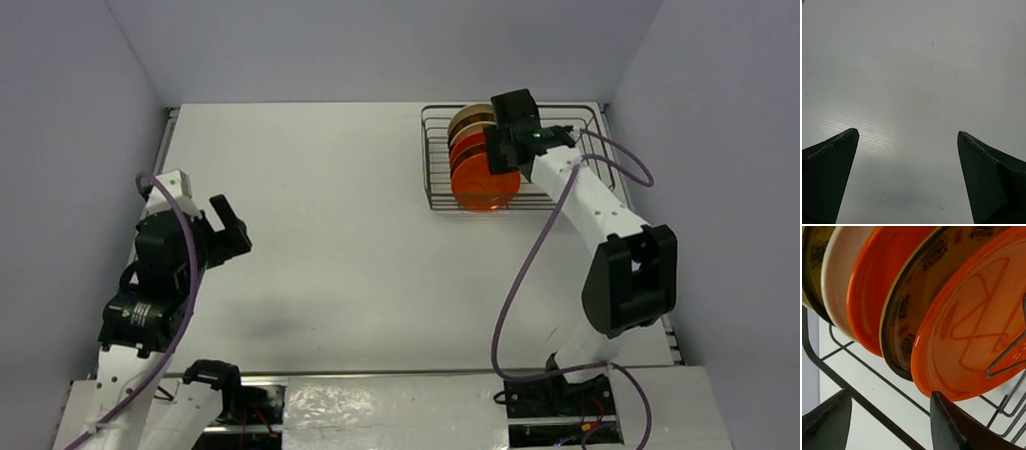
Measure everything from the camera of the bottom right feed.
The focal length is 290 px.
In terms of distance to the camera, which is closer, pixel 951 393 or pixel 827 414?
pixel 827 414

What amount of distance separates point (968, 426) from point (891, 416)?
1.304ft

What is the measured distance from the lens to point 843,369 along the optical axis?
1.708 ft

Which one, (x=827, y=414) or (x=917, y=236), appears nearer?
(x=827, y=414)

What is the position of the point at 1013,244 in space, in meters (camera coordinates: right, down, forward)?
(0.053, -0.050, 0.162)

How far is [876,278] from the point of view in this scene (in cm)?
19.9

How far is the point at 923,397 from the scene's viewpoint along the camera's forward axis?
407 millimetres

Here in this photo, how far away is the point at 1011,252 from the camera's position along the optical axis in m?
0.166

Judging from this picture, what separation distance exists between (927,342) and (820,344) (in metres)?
0.412

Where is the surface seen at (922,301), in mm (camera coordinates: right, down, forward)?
(6, -25, 203)

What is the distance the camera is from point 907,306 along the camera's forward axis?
0.196 metres

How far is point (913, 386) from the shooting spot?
41.4 centimetres

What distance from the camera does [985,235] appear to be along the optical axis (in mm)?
196

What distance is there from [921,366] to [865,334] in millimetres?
57

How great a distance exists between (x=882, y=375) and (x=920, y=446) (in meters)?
0.197

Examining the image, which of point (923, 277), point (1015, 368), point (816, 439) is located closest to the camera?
point (816, 439)

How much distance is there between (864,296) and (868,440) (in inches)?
17.06

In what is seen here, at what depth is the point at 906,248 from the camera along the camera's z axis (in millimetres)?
198

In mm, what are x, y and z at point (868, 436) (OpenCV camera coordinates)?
(-90, 193, 555)

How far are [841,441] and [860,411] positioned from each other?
428 millimetres

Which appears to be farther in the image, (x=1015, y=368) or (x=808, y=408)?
(x=808, y=408)

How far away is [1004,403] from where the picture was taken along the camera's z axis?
318mm

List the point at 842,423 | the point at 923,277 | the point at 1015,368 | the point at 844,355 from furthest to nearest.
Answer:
the point at 844,355 → the point at 1015,368 → the point at 923,277 → the point at 842,423
